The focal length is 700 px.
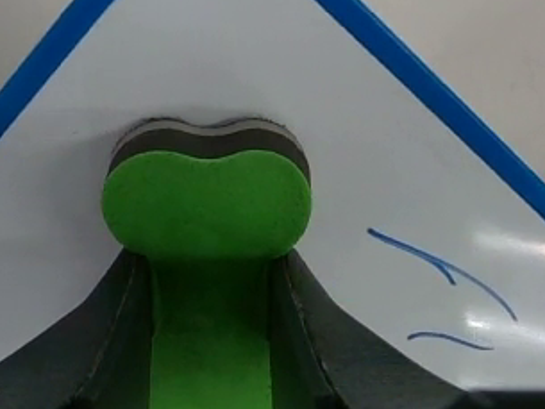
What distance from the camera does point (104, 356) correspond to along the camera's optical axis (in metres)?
0.088

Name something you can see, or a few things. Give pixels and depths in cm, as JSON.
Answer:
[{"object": "green foam eraser", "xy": [208, 208], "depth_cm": 12.9}]

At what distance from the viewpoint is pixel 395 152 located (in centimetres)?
15.2

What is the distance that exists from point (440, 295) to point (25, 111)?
3.99 inches

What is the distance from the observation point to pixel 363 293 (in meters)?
0.164

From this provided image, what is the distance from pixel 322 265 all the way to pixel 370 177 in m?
0.023

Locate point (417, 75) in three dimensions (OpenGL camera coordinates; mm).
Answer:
(30, 27, -146)

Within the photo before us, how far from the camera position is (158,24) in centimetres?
13.3

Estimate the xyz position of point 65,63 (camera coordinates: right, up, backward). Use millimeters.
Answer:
(-41, 28, -134)

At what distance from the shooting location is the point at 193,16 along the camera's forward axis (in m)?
0.133

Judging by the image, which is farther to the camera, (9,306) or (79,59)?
(9,306)

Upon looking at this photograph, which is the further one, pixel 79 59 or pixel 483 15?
pixel 483 15

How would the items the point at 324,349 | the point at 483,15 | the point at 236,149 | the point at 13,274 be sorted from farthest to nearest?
the point at 483,15 > the point at 13,274 > the point at 236,149 > the point at 324,349

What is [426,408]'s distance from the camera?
0.072 meters

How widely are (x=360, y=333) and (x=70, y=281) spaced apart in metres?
0.078

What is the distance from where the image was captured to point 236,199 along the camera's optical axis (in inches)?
5.07

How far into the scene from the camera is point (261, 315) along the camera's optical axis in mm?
141
